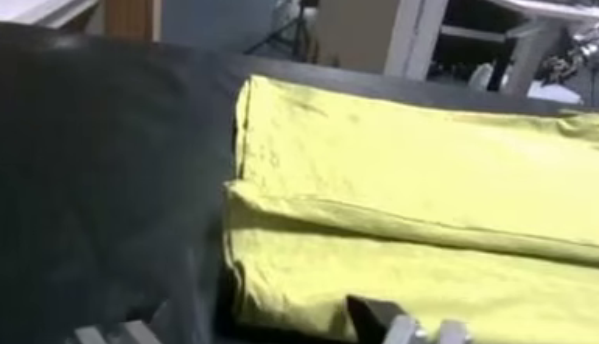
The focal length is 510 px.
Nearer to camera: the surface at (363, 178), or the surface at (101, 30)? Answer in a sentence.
Between the surface at (363, 178) and the surface at (101, 30), the lens is nearest to the surface at (363, 178).
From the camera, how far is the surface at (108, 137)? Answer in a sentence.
From where the picture was taken, the surface at (108, 137) is about 0.381 m away.
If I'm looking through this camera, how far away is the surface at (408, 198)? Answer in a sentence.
The camera is separated from the surface at (408, 198) by 0.370 m.
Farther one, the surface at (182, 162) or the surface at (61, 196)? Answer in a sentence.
Of the surface at (182, 162) and the surface at (61, 196), the camera is farther from the surface at (182, 162).
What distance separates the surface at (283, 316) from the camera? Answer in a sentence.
The z-distance from the camera to the surface at (283, 316) is 0.257 m.
